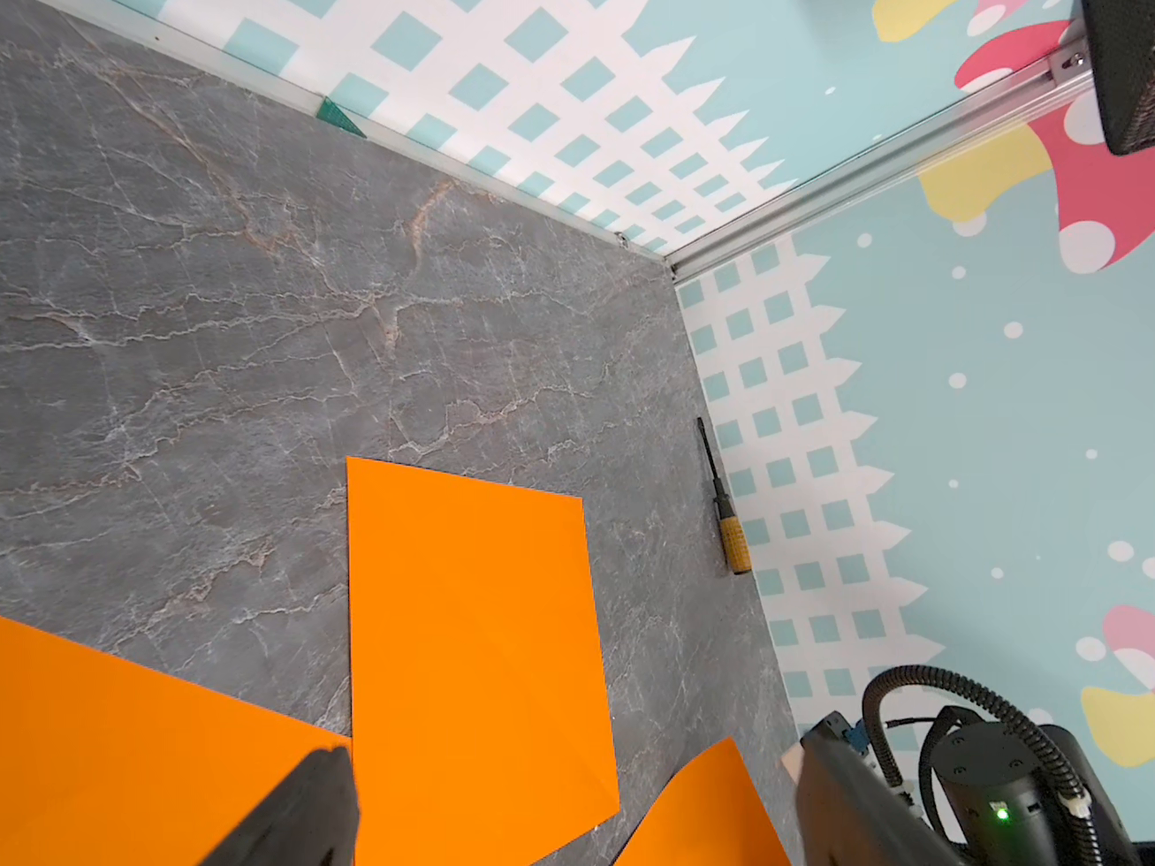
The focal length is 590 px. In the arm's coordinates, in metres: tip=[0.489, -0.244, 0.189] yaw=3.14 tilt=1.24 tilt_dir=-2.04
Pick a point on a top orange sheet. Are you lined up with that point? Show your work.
Top orange sheet: pixel (485, 766)
Where the gripper would land if it went straight down: (137, 807)
Offset right in the picture ≈ 0.153 m
Offset up in the picture ≈ 0.019 m
Picture right, in the arm's axes = (cos(yaw), sin(yaw)) = (cos(3.14), sin(3.14)) = (-1.000, 0.002)
Picture up, in the arm's axes = (-sin(yaw), cos(yaw)) = (-0.002, -1.000)
Move = offset right * picture right + offset up * picture up = 0.153 * (-1.000, 0.002) + 0.019 * (-0.002, -1.000) = (-0.153, -0.019) m
Target = tip + move = (0.489, -0.244) + (-0.153, -0.019) = (0.336, -0.263) m
Distance to move = sqrt((-0.153)^2 + (-0.019)^2) = 0.154 m
Lined up (within 0.02 m)? 0.154 >= 0.02, so no
